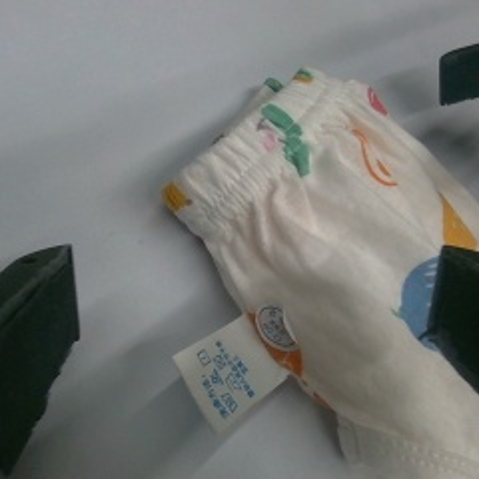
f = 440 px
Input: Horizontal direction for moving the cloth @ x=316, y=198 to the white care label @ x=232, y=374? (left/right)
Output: Left.
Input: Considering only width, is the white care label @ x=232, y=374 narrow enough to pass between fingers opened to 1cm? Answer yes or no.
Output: No.
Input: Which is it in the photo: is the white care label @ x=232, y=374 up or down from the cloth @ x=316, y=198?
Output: Down.
